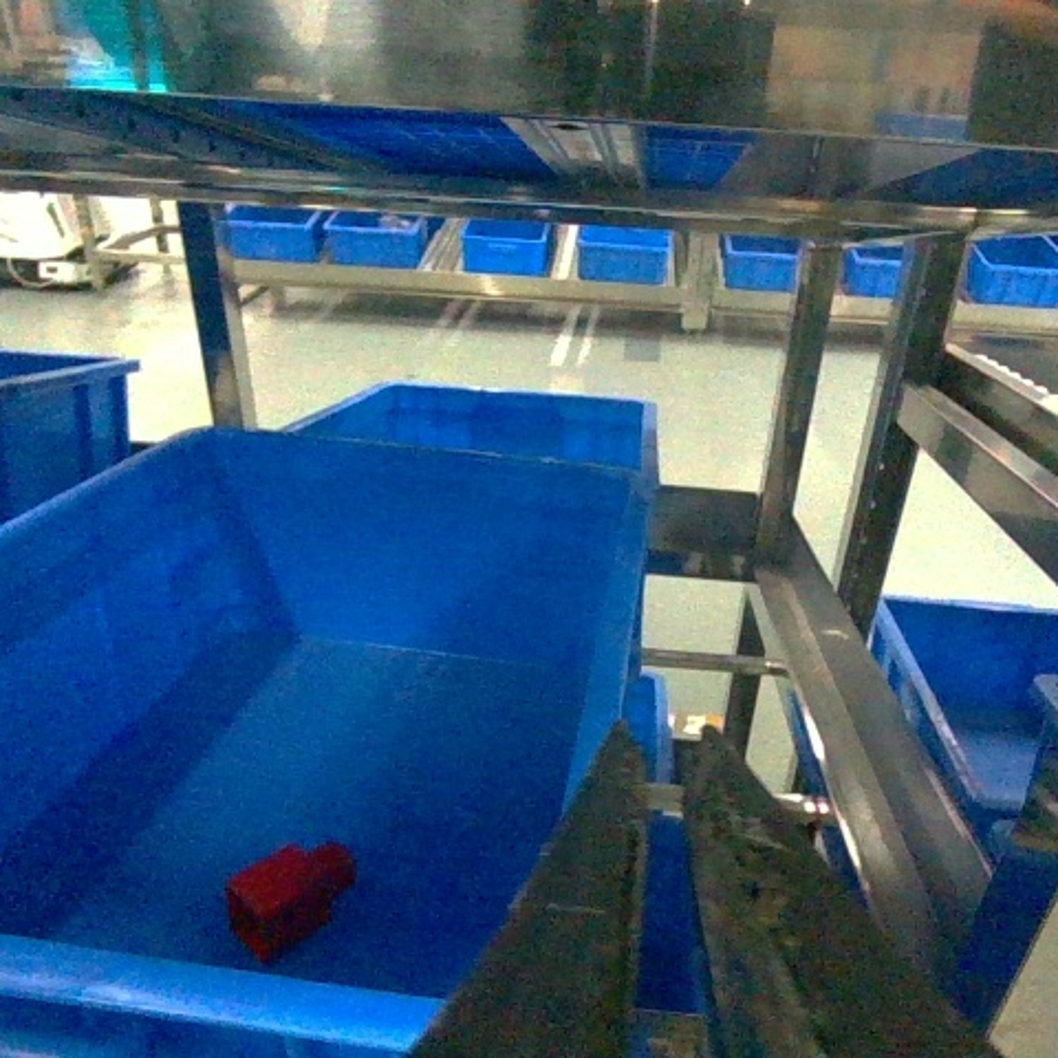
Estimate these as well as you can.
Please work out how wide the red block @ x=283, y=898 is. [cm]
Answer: around 4.3 cm
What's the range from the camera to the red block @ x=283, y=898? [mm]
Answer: around 409 mm
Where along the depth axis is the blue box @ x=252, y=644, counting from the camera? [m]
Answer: around 0.663 m
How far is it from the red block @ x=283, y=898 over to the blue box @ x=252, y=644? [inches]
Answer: around 11.4 in
